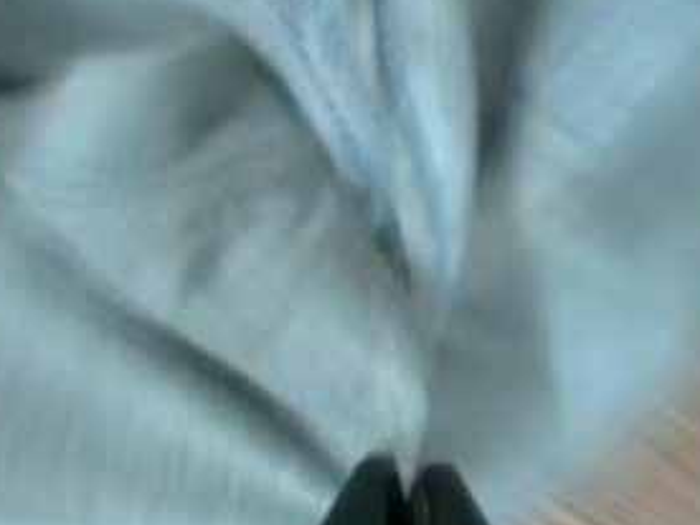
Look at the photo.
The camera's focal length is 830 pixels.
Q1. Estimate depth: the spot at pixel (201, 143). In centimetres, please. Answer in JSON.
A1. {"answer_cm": 15.1}

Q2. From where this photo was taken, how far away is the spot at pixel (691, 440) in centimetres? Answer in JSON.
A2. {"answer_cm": 17.4}

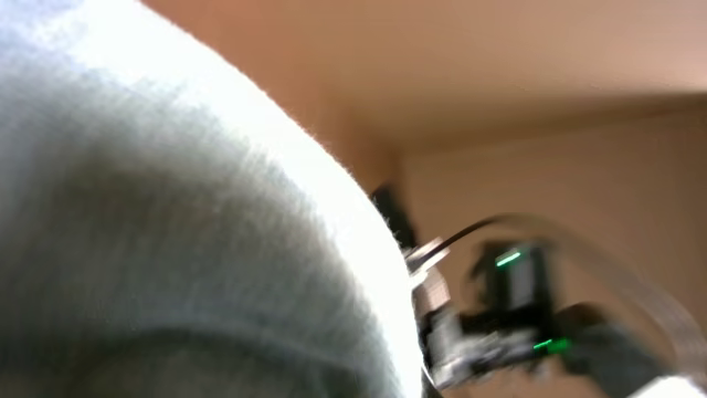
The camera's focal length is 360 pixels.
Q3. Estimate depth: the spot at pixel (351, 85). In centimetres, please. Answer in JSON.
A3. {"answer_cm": 64.7}

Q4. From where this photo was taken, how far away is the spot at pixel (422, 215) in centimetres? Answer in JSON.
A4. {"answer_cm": 101.7}

